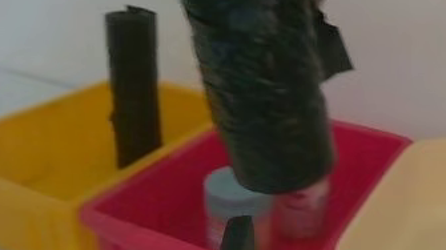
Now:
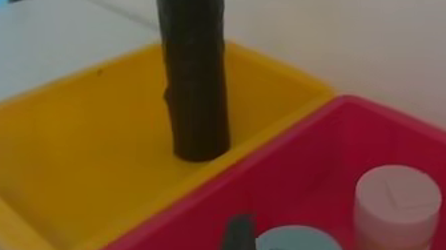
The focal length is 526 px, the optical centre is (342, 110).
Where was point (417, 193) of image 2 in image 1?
hidden
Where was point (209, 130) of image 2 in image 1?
[147, 141]
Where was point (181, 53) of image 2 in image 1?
[126, 76]
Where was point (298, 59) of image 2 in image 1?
hidden
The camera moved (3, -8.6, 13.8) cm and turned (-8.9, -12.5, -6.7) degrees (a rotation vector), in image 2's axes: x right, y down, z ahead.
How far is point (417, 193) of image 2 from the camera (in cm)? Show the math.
In image 1: hidden, so can't triangulate
Depth by eye ~ 31.3 cm
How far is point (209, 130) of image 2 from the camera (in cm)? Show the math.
In image 1: (147, 141)
Lens distortion: small
With the camera's turn undone = (147, 141) rotated by (8.9, 12.5, 6.7) degrees = (271, 44)
Shift in y = 44 - 130 = -86 px
Pixels from centre = 44 - 110 = -66 px
Depth = (focal length * move down - pixels from centre * move ahead) / shift = (526 * (-8.6) - (-66) * 13.8) / (-86) = (-4523.6 - (-910.8)) / (-86) = -3612.8 / (-86) = 42.0 cm
